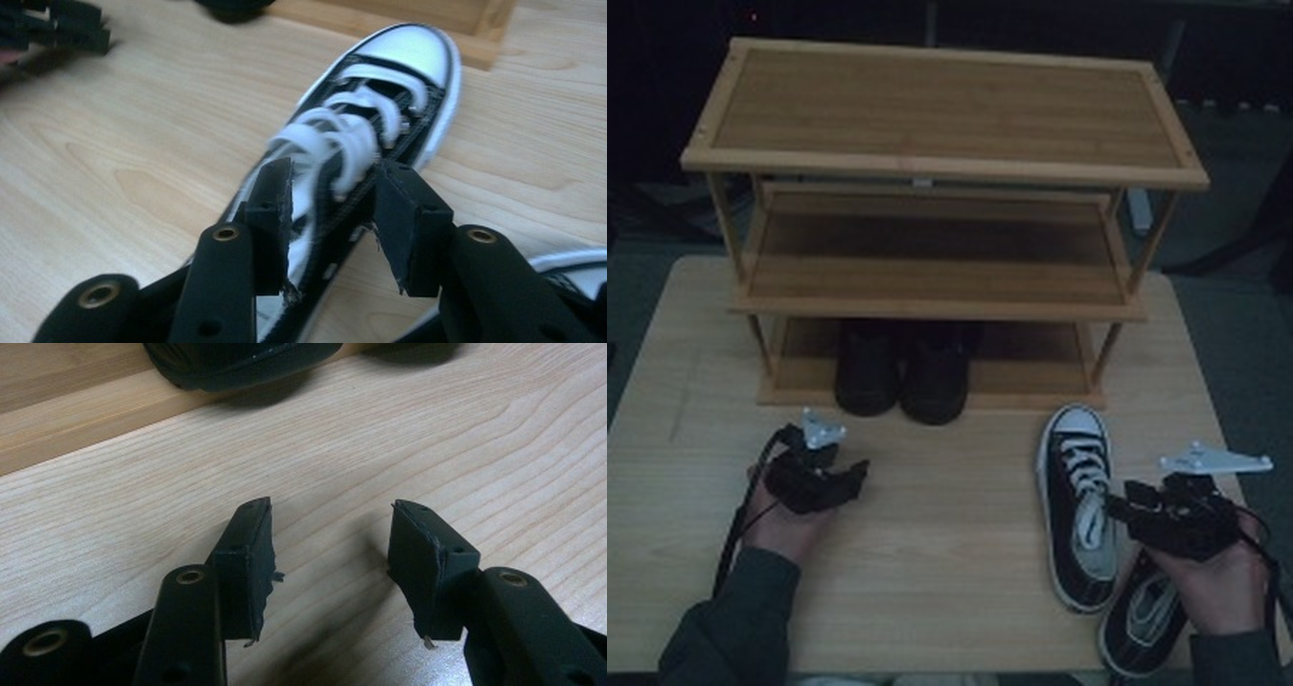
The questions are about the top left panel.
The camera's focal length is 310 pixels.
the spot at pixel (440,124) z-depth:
7 in
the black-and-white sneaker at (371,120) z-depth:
6 in
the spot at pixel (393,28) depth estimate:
8 in
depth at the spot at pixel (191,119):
10 in
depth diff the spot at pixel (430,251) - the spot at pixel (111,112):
-7 in
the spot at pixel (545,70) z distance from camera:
9 in
